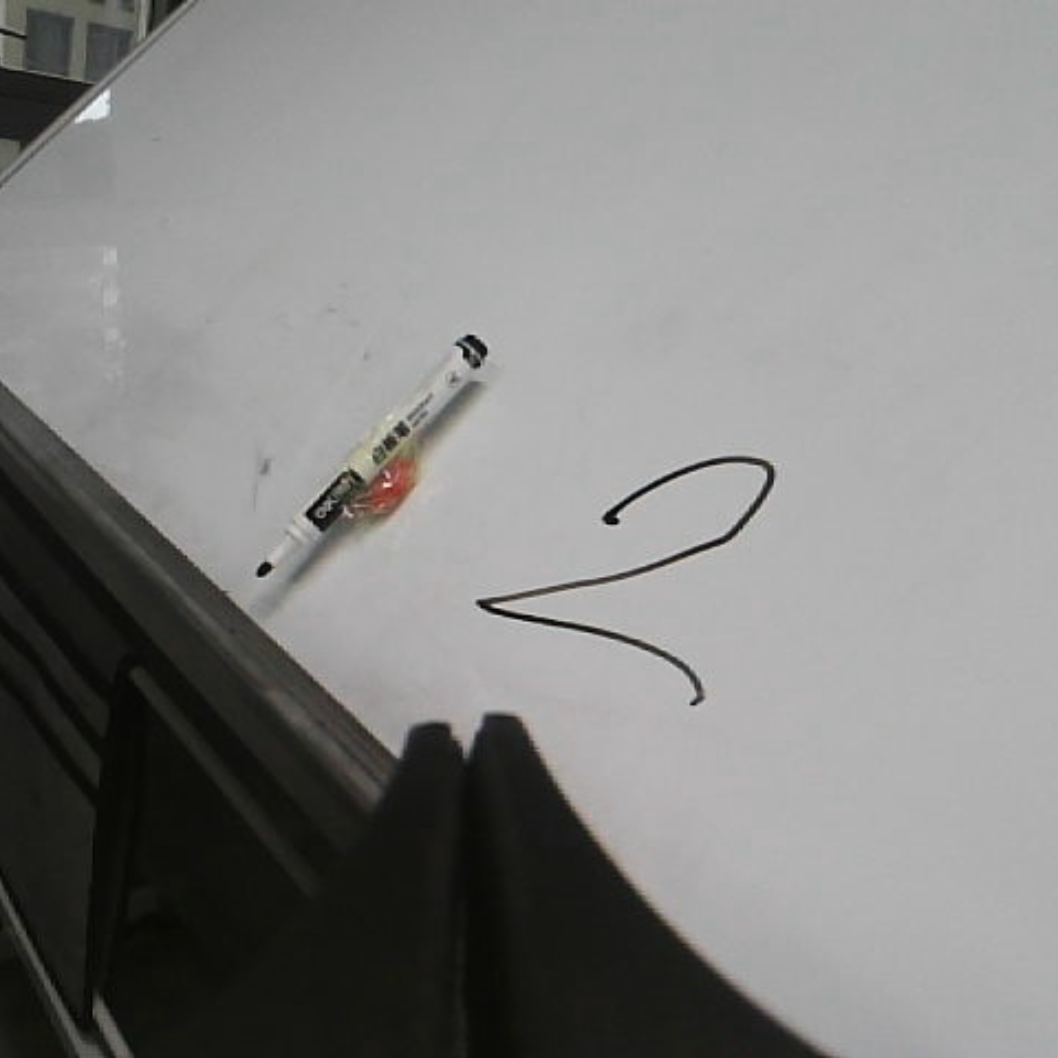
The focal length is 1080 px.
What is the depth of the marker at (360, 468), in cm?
45.6
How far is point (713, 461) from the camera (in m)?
0.398
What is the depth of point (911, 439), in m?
0.366
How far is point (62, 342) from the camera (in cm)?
68.6
